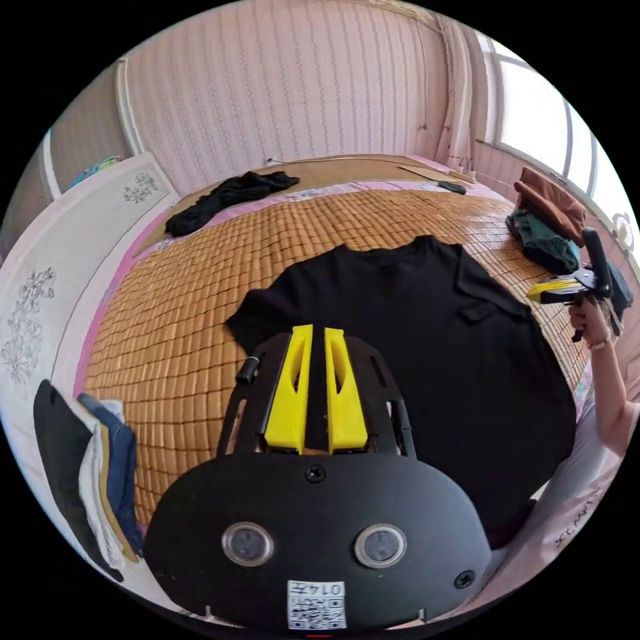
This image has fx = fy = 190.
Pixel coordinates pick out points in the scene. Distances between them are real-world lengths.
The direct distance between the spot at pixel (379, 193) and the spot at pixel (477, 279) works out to 57.1 cm.
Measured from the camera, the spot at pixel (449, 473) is 16.9 cm away.
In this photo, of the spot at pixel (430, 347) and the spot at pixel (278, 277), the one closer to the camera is the spot at pixel (430, 347).
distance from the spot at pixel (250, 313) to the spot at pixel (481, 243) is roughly 70.8 cm
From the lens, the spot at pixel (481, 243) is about 44.1 cm away.
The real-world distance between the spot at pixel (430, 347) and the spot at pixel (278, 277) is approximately 32.1 cm.
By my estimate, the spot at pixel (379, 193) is 66.0 cm from the camera.
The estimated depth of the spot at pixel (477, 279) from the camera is 33.6 cm.
